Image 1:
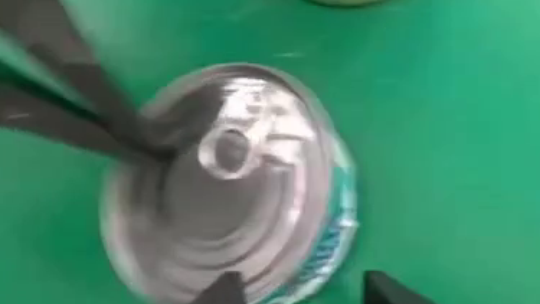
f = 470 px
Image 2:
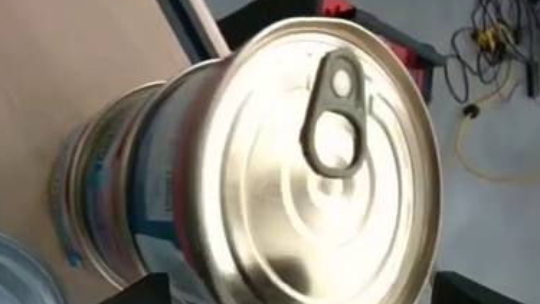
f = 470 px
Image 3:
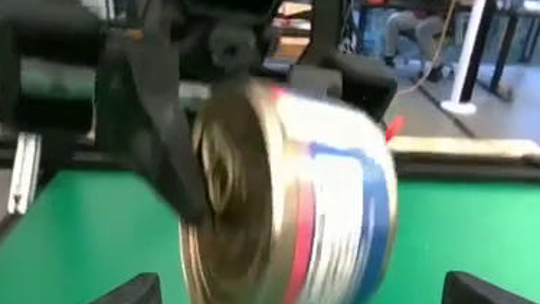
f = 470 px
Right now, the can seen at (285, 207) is 1.1 in from the gripper tips.
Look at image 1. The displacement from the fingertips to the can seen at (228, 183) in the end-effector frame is 1.0 in to the left, 0.4 in up and 2.2 in forward.
